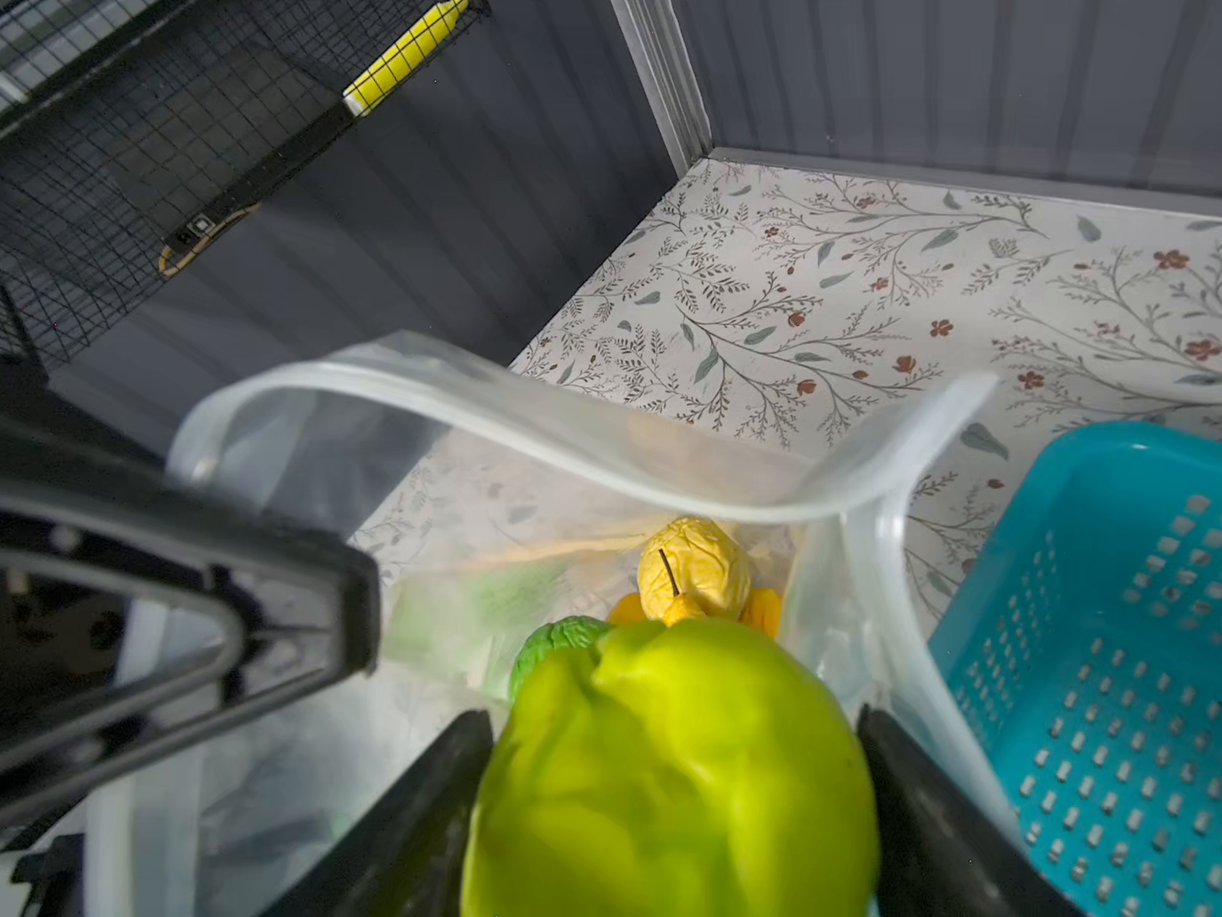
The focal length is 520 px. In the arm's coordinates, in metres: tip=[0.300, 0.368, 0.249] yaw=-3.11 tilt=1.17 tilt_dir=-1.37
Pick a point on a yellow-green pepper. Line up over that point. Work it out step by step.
Yellow-green pepper: pixel (676, 762)
Going straight down, the gripper lands at: (669, 739)
Offset right in the image ≈ 0.010 m
Offset up in the image ≈ -0.007 m
Image right, in the arm's axes = (cos(yaw), sin(yaw)) = (cos(-3.11), sin(-3.11)) = (-1.000, -0.032)
Image up, in the arm's axes = (-sin(yaw), cos(yaw)) = (0.032, -1.000)
Move = offset right × image right + offset up × image up = 0.010 × (-1.000, -0.032) + (-0.007) × (0.032, -1.000) = (-0.010, 0.007) m
New position = tip + move = (0.300, 0.368) + (-0.010, 0.007) = (0.290, 0.375) m
Length of the move = √((-0.010)² + 0.007²) = 0.012 m
Lined up before moving (within 0.02 m)? 0.012 < 0.02, so yes
